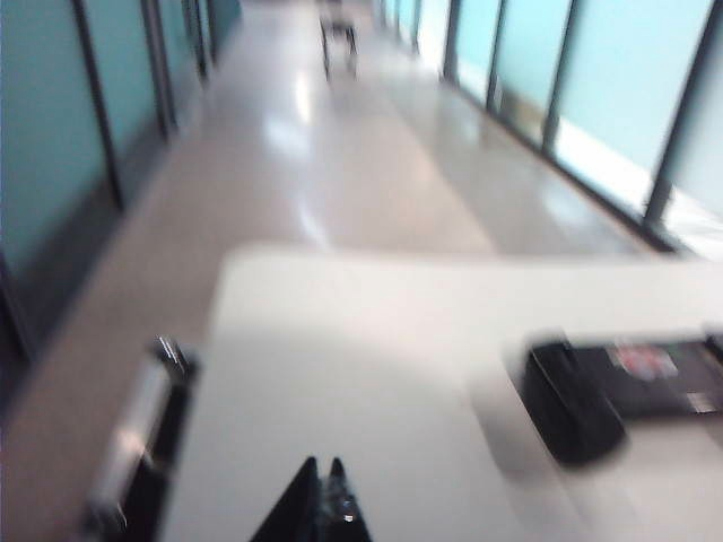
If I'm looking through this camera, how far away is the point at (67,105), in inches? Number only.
69.4
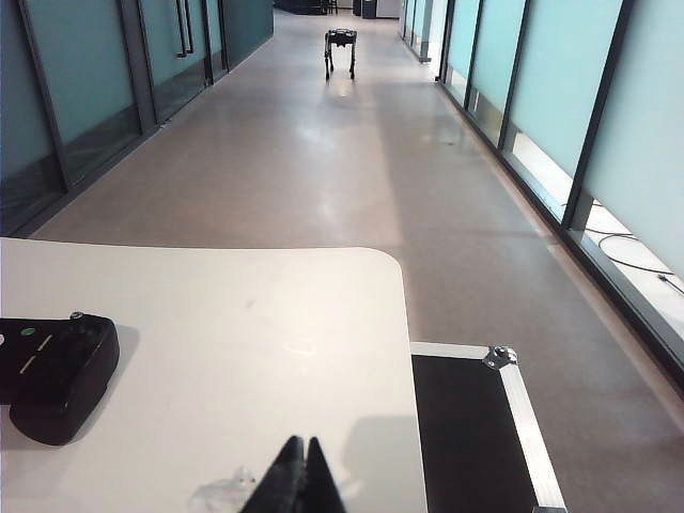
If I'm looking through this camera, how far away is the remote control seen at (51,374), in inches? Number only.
13.7
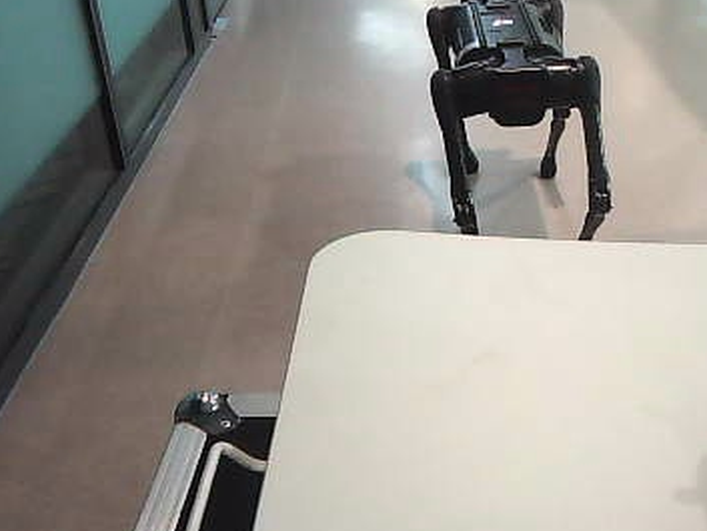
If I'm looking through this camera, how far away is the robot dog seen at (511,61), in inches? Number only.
68.0
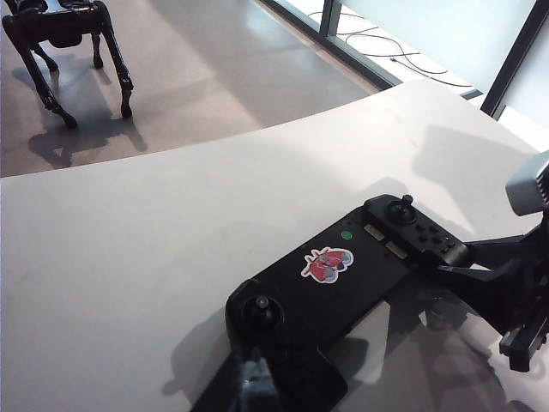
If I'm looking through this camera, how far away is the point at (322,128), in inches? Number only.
21.1
